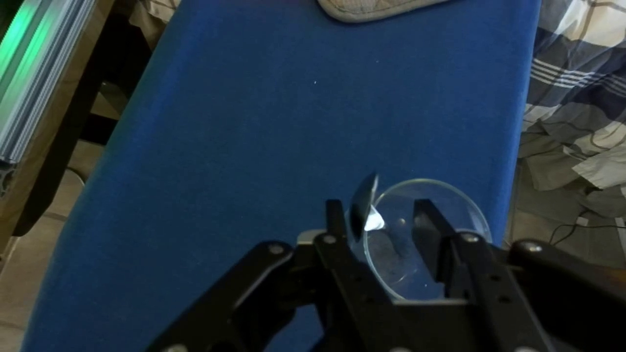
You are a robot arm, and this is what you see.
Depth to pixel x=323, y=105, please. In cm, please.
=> About 31.7 cm from the camera.
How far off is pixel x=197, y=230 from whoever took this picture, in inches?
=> 10.8 in or so.
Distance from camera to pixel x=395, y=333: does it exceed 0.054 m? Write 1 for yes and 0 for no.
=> 1
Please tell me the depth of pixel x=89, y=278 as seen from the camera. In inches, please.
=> That's 10.0 in.
